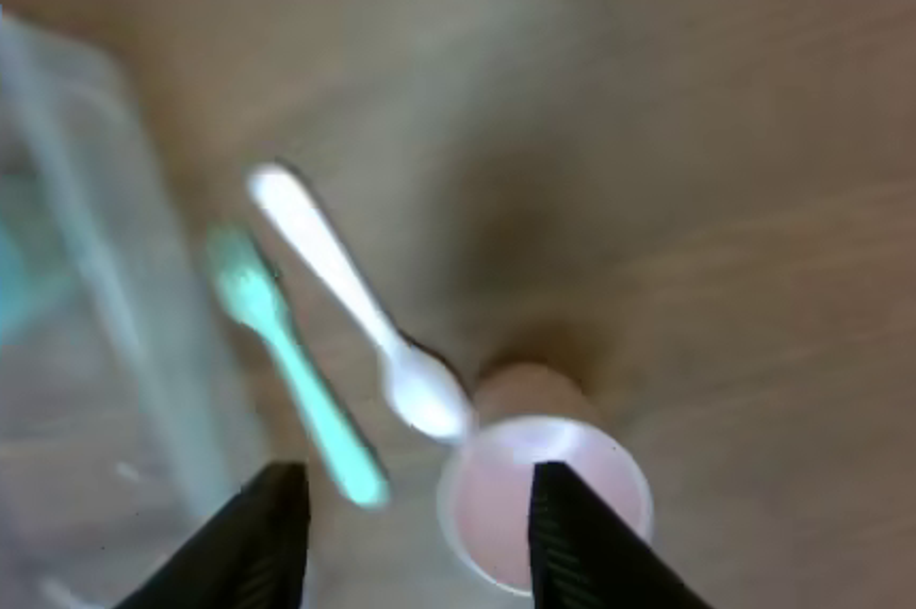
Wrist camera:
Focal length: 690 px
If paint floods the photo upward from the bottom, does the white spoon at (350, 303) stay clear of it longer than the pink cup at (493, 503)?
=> yes
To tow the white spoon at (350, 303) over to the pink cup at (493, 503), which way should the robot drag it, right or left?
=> right
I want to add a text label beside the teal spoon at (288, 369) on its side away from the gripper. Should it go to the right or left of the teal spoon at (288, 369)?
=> left
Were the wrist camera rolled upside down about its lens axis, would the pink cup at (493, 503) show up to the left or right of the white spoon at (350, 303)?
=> left
